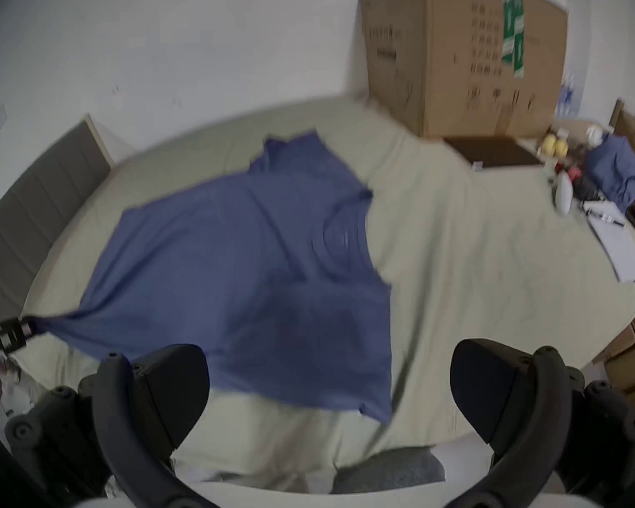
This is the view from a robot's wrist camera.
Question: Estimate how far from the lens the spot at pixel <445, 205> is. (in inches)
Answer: 14.3 inches

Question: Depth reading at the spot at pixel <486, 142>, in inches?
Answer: 19.1 inches

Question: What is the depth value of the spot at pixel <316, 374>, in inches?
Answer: 9.5 inches

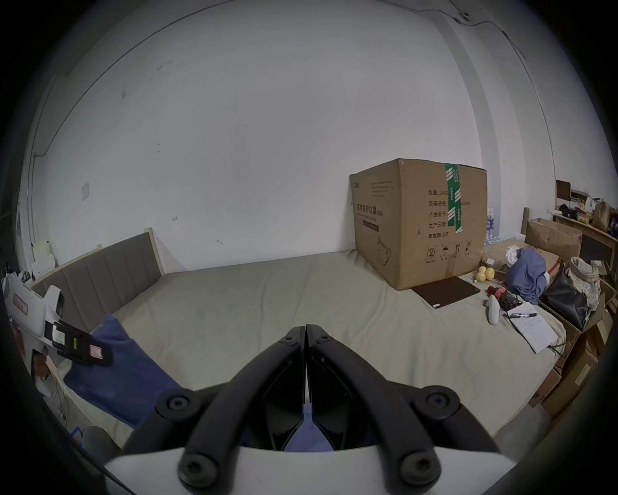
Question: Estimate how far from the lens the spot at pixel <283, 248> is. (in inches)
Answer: 46.9 inches

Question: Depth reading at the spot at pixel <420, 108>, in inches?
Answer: 37.5 inches

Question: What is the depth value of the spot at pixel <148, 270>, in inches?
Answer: 38.2 inches

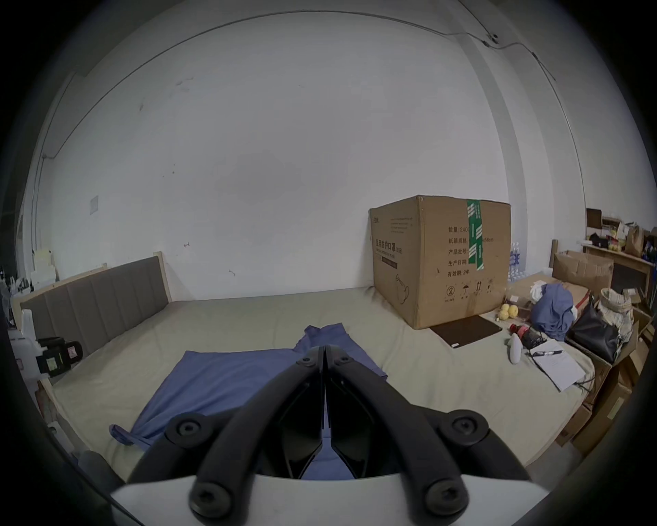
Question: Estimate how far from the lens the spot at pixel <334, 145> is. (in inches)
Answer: 41.9 inches

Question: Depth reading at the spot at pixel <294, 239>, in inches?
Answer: 45.6 inches

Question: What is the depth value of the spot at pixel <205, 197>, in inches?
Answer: 41.6 inches

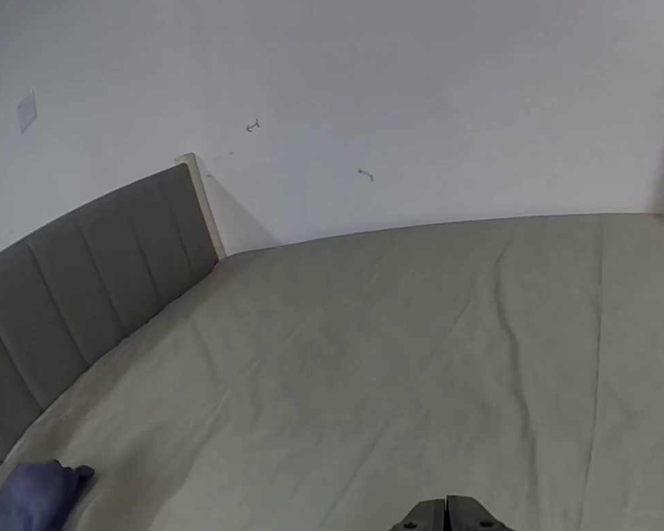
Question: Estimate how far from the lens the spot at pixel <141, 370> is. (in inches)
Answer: 28.8 inches

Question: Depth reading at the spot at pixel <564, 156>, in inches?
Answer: 34.5 inches

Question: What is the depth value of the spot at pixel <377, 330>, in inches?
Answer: 23.5 inches

